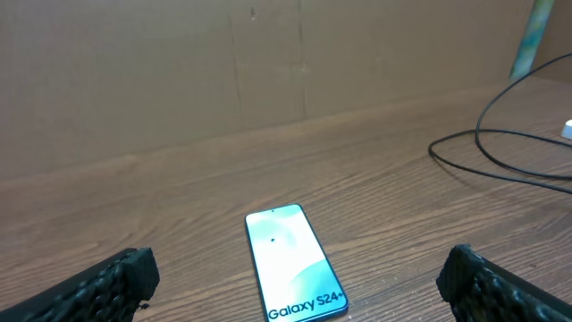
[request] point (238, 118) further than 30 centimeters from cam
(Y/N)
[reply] Y
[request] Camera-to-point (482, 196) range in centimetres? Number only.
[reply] 39.0
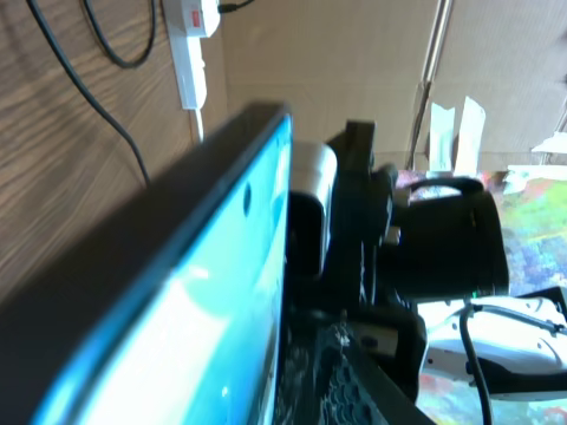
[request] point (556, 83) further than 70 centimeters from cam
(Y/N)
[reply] Y
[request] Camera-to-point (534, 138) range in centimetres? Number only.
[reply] 93.1
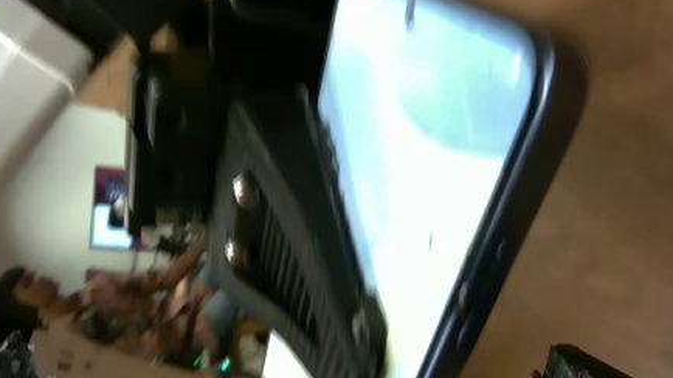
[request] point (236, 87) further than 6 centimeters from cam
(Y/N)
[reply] Y
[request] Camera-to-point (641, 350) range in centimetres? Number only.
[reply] 30.0
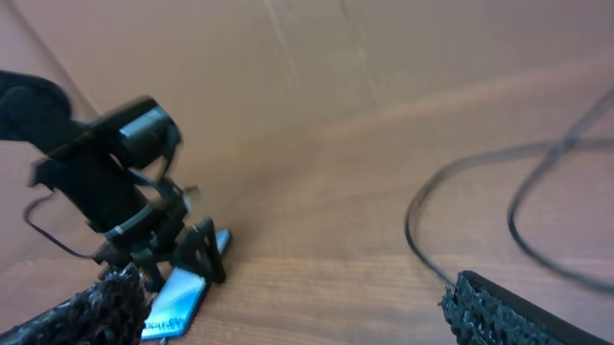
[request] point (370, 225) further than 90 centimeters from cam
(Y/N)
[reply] N
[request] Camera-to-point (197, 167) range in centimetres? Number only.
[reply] 78.0
